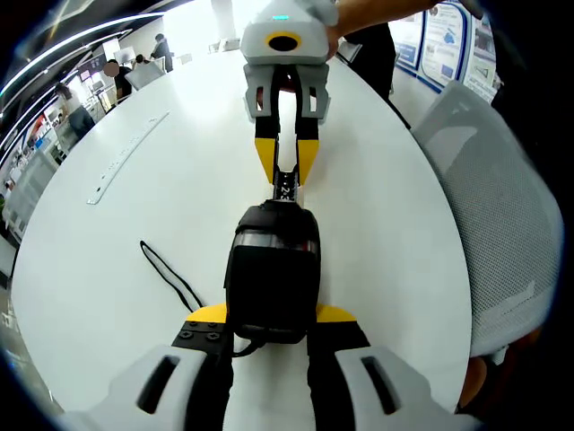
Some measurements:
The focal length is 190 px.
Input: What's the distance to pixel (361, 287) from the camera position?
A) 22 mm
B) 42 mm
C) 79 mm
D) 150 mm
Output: D
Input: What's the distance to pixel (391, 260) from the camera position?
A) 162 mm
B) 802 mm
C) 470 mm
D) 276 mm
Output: A
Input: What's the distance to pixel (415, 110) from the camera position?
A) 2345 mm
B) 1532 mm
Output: B
